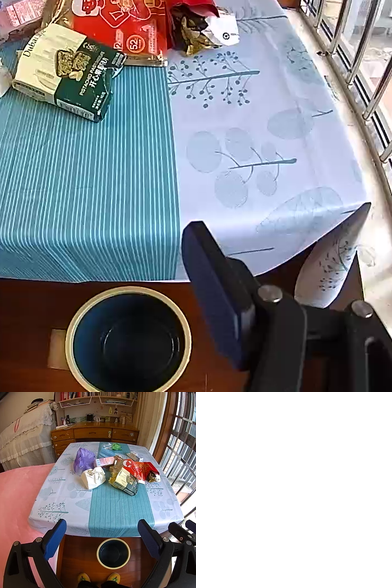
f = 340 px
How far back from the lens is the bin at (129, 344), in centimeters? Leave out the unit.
83.9
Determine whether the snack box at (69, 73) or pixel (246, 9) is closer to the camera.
snack box at (69, 73)
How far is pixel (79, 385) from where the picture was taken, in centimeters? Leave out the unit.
77.7
